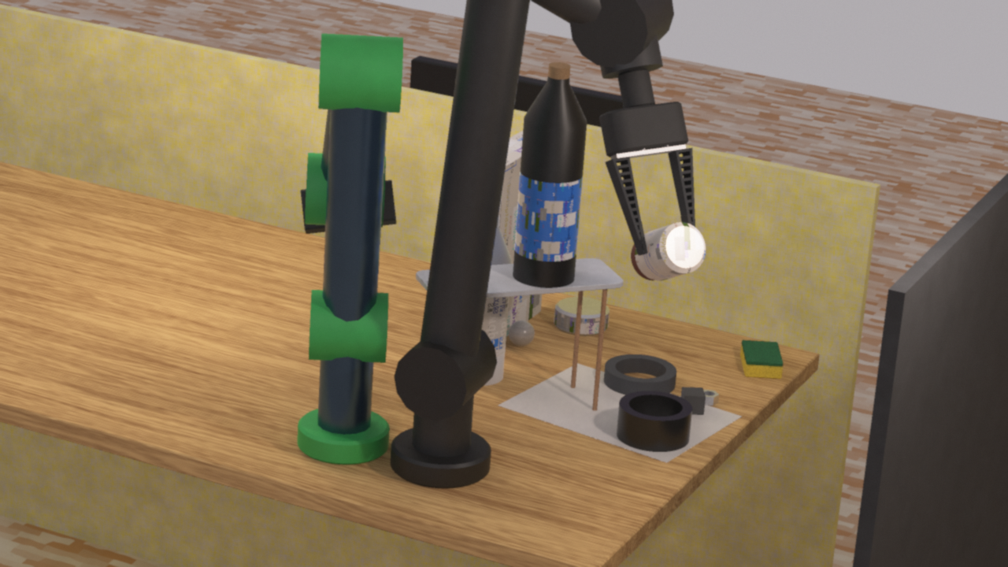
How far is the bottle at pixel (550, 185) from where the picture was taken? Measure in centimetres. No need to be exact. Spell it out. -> three hundred forty-four centimetres
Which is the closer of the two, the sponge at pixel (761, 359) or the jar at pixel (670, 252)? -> the jar
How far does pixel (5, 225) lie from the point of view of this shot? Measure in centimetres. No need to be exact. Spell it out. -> four hundred sixteen centimetres
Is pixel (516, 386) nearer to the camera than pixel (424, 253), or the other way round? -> pixel (516, 386)
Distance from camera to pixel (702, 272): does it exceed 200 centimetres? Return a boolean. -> true
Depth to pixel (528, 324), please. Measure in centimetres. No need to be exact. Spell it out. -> three hundred eighty centimetres
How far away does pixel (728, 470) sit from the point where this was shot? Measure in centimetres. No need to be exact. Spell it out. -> four hundred twenty centimetres
